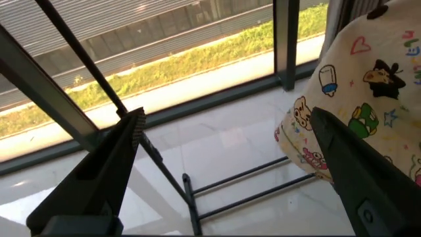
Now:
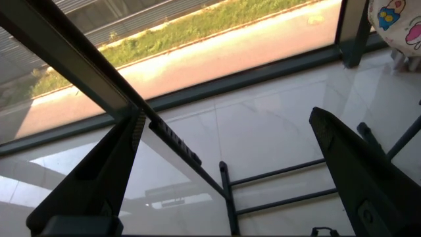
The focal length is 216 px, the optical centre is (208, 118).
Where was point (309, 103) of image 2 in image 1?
[259, 119]
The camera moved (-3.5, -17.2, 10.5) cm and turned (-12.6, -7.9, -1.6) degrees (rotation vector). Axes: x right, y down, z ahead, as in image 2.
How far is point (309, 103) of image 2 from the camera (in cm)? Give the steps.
In image 1: (259, 119)
Lens distortion: small
Corrected for the turn = (259, 119) rotated by (12.6, 7.9, 1.6) degrees = (294, 72)
Shift in y = 72 − 103 = -31 px
Pixels from centre = 72 − 118 = -46 px
Depth = (focal length × move down − pixels from centre × move ahead) / shift = (216 × (-17.2) − (-46) × 10.5) / (-31) = (-3715.2 − (-483)) / (-31) = -3232.2 / (-31) = 104.3 cm
